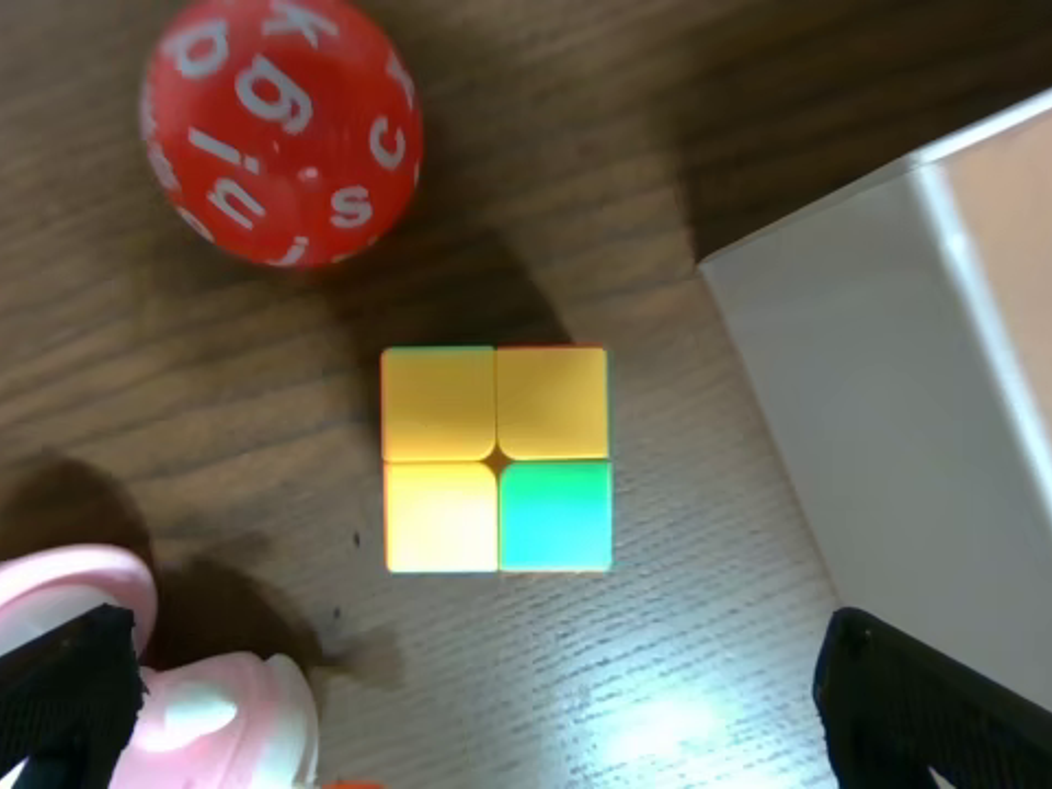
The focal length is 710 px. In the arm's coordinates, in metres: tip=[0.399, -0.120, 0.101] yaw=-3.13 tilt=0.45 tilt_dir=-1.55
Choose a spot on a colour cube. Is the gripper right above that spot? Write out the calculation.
Colour cube: pixel (494, 437)
Spot straight below the gripper: (465, 550)
Gap right in the image: about 0.006 m
Gap up in the image: about 0.025 m
Image right, in the arm's axes = (cos(yaw), sin(yaw)) = (cos(-3.13), sin(-3.13)) = (-1.000, -0.012)
Image up, in the arm's axes = (-sin(yaw), cos(yaw)) = (0.012, -1.000)
Move = gap right * image right + gap up * image up = 0.006 * (-1.000, -0.012) + 0.025 * (0.012, -1.000) = (-0.006, -0.025) m
Goal = tip + move = (0.399, -0.120) + (-0.006, -0.025) = (0.393, -0.145) m
Length of the move = sqrt((-0.006)^2 + (-0.025)^2) = 0.026 m
Lined up (within 0.02 m)? 0.026 >= 0.02, so no
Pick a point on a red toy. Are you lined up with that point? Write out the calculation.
Red toy: pixel (279, 101)
Spot straight below the gripper: (465, 550)
Gap right in the image: about -0.038 m
Gap up in the image: about 0.090 m
Image right, in the arm's axes = (cos(yaw), sin(yaw)) = (cos(-3.13), sin(-3.13)) = (-1.000, -0.012)
Image up, in the arm's axes = (-sin(yaw), cos(yaw)) = (0.012, -1.000)
Move = gap right * image right + gap up * image up = -0.038 * (-1.000, -0.012) + 0.090 * (0.012, -1.000) = (0.039, -0.090) m
Goal = tip + move = (0.399, -0.120) + (0.039, -0.090) = (0.438, -0.210) m
Length of the move = sqrt(0.039^2 + (-0.090)^2) = 0.098 m
Lined up (within 0.02 m)? 0.098 >= 0.02, so no
